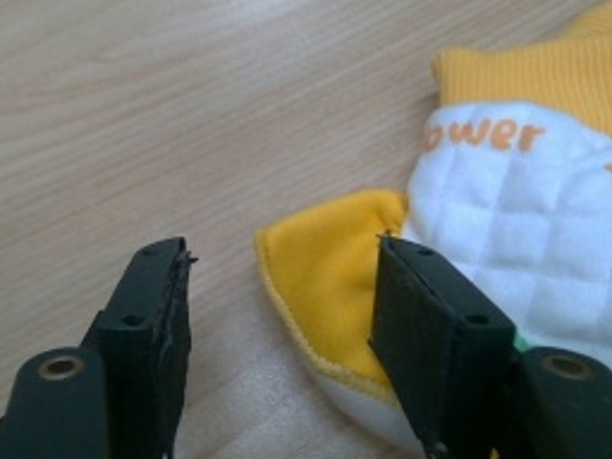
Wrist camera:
Prompt: From the camera's point of view, how much farther is the surface at (374, 158) than the surface at (400, 347) in centimeters? Roughly is fine.
Response: 5

Prompt: Checking: how far is the surface at (345, 448) from my camera right now in centimeters? Roughly is fine.
Response: 11

Prompt: Quick one: depth of the surface at (82, 87) in centimeters? Roughly is fine.
Response: 15

Prompt: How far do you reckon the surface at (209, 187) is from the surface at (400, 347) in centimeters? Roughly is fine.
Response: 7

Prompt: Depth to the surface at (326, 170), please. I need it in centimeters. Roughly is fine.
Response: 14

Prompt: I need to know if the surface at (400, 82) is closer than 28 centimeters to the camera.
Response: yes

Prompt: Less than 17 centimeters between the lens and the surface at (209, 187)?
Response: yes

Prompt: How far is the surface at (400, 82) from the surface at (326, 170) in centimeters? Roughly is fine.
Response: 4

